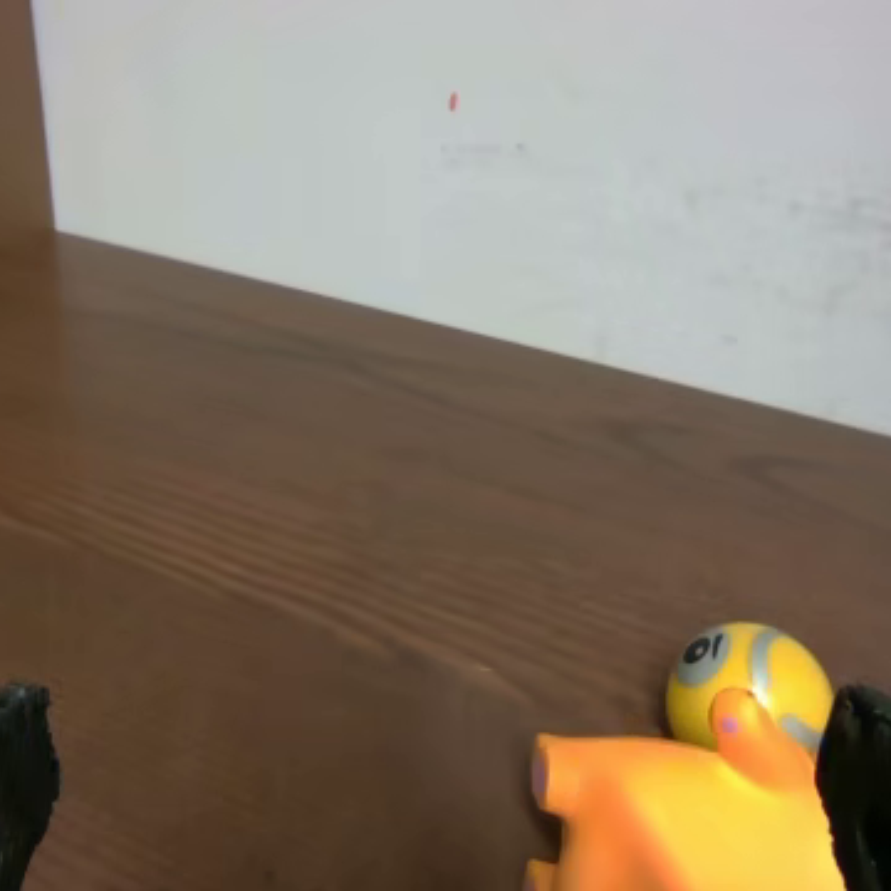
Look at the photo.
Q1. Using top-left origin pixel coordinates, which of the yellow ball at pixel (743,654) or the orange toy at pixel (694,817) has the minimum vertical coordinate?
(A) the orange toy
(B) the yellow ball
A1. (B)

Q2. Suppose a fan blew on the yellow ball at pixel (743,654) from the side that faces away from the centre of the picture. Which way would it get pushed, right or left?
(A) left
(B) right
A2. (A)

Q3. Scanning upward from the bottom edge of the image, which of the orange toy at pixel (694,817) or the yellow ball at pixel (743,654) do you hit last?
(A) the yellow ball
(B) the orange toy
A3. (A)

